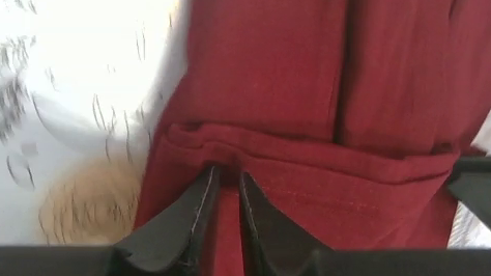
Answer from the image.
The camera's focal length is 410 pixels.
How far away along the pointing direction is the maroon cloth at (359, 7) from the gripper fingertips, in cm?
Answer:
6.2 centimeters
Is the maroon cloth to the gripper's left or to its right?
Answer:
right
